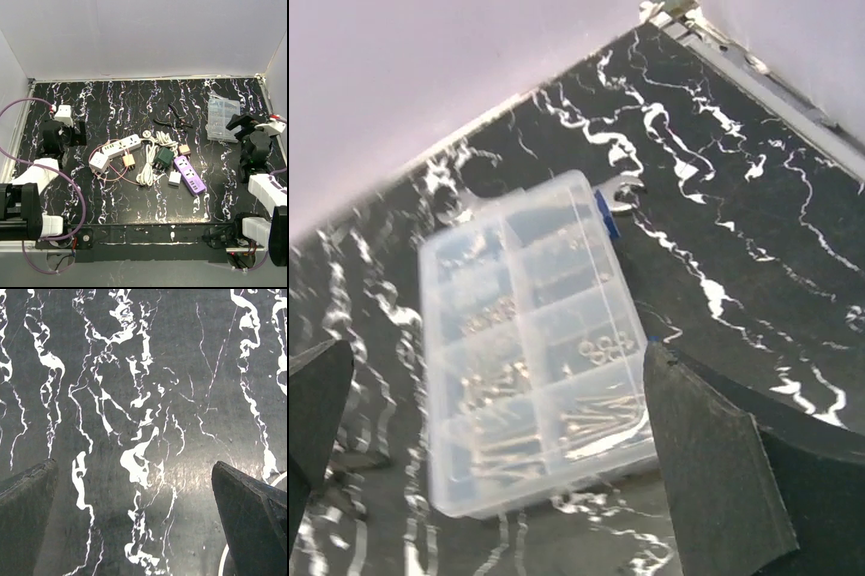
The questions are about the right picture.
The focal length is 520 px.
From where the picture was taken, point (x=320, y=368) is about 12.4 centimeters away.
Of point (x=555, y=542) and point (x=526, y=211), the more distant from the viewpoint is point (x=526, y=211).
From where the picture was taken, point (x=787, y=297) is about 31.0 centimeters away.
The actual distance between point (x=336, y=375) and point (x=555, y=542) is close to 19.1 centimeters.
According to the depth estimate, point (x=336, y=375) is 13.5 centimeters from the camera.
